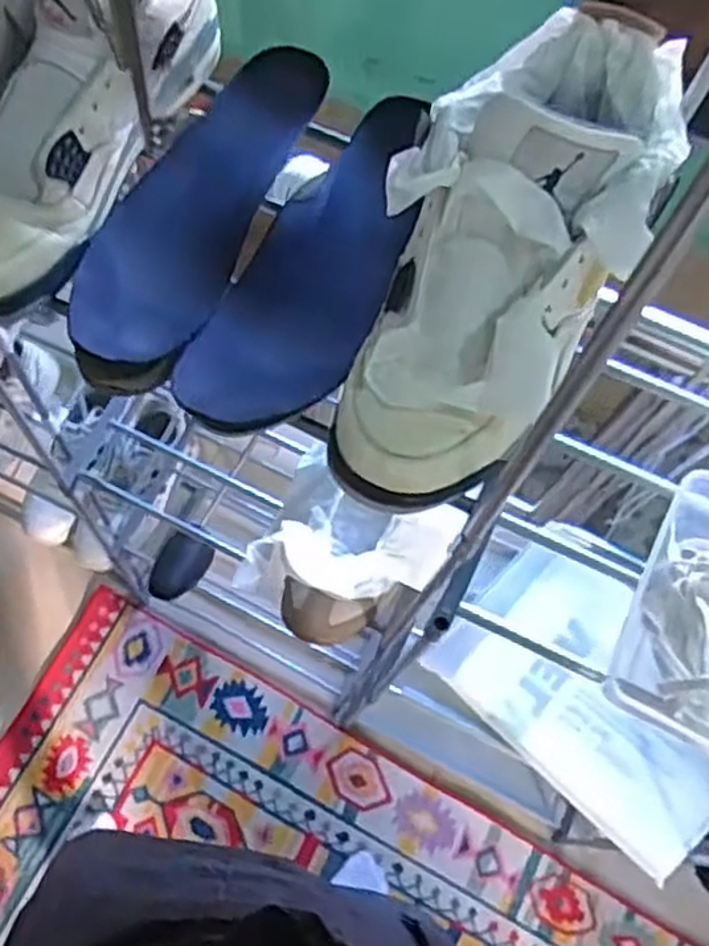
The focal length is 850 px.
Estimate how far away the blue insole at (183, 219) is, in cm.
54.3
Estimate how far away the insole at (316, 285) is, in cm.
53.0
